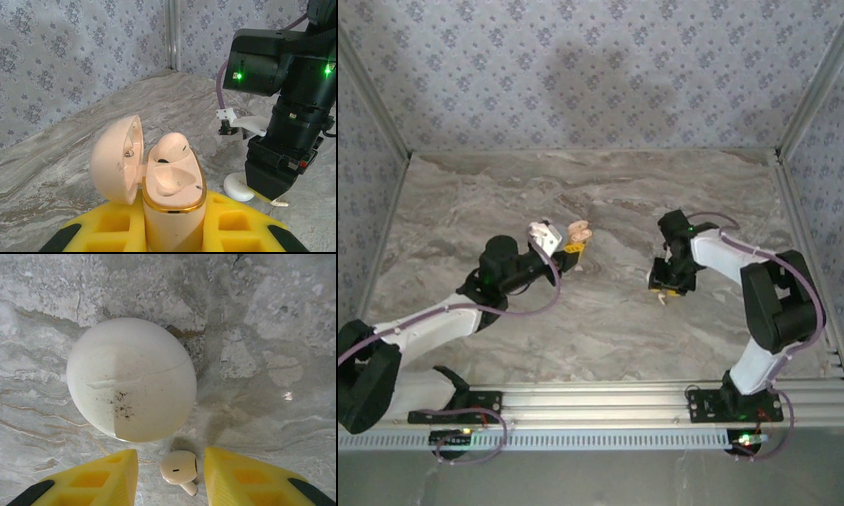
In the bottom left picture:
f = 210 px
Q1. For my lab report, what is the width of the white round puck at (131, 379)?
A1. 4.7 cm

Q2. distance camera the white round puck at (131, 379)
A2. 6.6 cm

